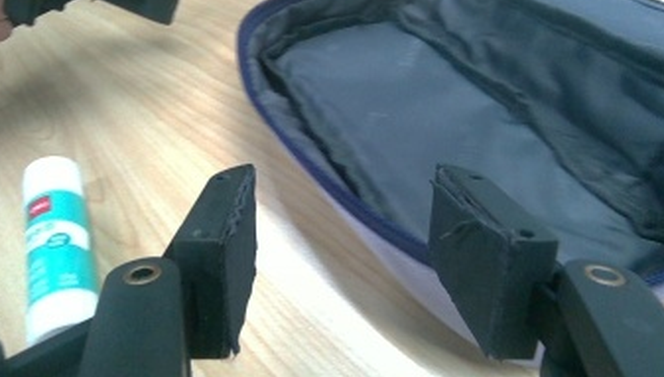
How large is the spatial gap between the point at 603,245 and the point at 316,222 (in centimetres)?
11.0

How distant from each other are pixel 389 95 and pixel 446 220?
145mm

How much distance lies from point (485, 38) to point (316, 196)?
0.129 m

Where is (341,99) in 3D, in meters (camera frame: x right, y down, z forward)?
(0.005, -0.047, 0.227)

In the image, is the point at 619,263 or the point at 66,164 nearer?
the point at 619,263

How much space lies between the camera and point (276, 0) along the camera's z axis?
23.5 cm

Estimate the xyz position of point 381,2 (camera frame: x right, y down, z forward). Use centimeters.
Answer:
(3.1, -11.7, 26.8)

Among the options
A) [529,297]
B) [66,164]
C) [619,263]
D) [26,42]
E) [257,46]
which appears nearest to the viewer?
[529,297]

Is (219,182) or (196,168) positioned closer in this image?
(219,182)

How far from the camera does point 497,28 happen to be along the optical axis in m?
0.229

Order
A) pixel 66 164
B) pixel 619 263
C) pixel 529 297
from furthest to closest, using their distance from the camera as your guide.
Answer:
pixel 66 164 → pixel 619 263 → pixel 529 297

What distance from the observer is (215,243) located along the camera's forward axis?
0.069 m

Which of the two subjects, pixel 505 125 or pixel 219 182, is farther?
pixel 505 125

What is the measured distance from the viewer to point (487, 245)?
7.7 cm

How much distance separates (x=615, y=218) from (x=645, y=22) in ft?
0.447

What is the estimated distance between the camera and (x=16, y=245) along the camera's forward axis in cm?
20.1

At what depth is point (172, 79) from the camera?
10.84 inches

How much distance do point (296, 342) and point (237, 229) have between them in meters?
0.095

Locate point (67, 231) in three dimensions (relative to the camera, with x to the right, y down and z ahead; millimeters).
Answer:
(-111, 18, 175)

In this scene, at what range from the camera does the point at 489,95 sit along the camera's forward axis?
220mm

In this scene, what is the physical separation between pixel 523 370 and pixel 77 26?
0.393 metres

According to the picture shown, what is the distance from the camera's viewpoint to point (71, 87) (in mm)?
284

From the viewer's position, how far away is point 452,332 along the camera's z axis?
0.155 m
